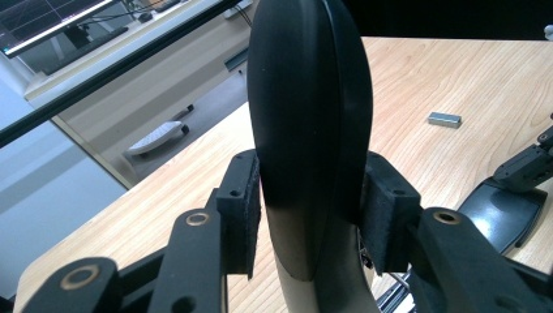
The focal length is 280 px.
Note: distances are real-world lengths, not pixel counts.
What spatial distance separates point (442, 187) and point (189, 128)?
1.907 m

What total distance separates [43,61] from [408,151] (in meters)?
2.053

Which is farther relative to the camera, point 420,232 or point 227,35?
point 227,35

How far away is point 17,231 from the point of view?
1.199 m

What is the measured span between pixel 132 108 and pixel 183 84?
0.913 feet

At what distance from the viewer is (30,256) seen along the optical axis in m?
1.261

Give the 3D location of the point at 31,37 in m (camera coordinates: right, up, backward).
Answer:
(-1.174, 0.569, -1.346)

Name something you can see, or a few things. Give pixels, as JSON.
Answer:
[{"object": "raised black plastic stapler lid", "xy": [307, 131]}]

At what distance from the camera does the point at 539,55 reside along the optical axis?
378 millimetres

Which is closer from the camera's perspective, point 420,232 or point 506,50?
point 420,232

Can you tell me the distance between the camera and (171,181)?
50.3cm

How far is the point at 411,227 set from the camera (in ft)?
0.234

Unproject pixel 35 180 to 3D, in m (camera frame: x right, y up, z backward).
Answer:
(-1.012, -0.103, -1.177)

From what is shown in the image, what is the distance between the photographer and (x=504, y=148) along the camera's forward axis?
0.300m

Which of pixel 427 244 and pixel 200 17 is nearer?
pixel 427 244

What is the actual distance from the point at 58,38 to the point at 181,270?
2.109 m

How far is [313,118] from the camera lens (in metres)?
0.069

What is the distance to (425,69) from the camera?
45.4 centimetres
